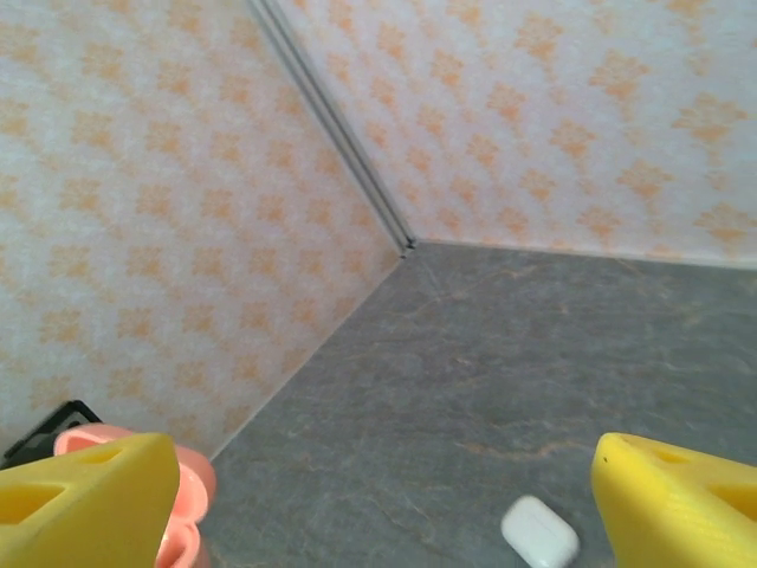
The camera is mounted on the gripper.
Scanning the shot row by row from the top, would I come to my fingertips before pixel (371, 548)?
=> Yes
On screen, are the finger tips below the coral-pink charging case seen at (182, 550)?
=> No
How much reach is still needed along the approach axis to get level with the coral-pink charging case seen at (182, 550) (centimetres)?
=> Approximately 2.5 centimetres
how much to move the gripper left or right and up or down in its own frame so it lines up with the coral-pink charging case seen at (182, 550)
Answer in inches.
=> Left: 2.5 inches; down: 2.7 inches
